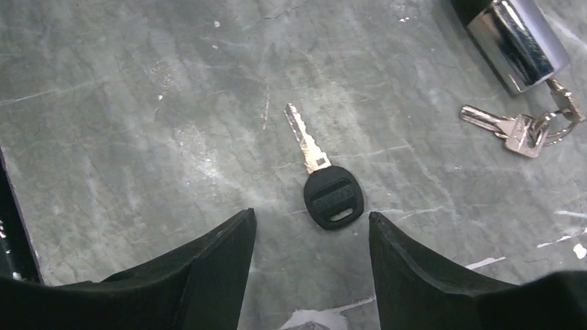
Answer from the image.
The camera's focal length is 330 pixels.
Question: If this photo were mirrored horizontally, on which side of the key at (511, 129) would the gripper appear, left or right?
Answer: Right.

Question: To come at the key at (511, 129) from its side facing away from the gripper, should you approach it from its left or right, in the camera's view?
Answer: Right.

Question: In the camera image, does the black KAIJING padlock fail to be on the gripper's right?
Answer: No.

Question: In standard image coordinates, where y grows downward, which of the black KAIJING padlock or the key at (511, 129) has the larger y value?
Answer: The key.

